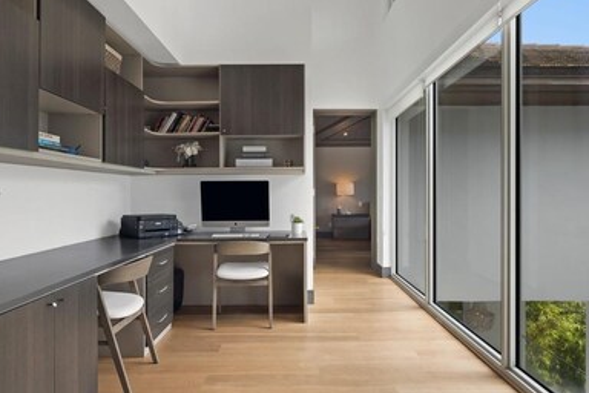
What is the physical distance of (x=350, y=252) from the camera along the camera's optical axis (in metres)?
9.26

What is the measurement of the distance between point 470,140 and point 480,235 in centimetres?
82

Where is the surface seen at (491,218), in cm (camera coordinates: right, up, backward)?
(143, -16, -328)

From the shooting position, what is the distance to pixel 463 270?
397 cm

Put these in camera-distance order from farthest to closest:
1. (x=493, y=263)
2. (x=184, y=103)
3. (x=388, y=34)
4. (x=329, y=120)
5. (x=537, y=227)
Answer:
(x=329, y=120), (x=388, y=34), (x=184, y=103), (x=493, y=263), (x=537, y=227)

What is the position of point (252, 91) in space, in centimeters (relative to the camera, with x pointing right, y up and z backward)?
(-42, 105, -451)

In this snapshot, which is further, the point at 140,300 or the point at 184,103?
the point at 184,103

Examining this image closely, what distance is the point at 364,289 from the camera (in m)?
5.84

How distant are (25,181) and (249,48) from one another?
8.81 ft

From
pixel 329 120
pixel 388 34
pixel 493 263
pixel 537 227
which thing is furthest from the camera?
pixel 329 120

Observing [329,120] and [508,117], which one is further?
[329,120]

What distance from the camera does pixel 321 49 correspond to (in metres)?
6.68

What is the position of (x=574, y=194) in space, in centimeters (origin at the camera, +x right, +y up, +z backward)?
(147, 1, -238)

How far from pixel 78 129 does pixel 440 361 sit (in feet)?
10.2

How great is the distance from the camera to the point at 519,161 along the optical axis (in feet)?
9.51

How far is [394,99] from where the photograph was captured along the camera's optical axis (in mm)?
5984

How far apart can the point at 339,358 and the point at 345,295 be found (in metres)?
2.12

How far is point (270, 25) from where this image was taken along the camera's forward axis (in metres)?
4.72

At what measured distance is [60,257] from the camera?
275cm

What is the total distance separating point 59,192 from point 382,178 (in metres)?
4.70

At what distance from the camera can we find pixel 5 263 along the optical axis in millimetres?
2481

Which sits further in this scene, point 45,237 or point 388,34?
point 388,34

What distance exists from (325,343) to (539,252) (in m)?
1.82
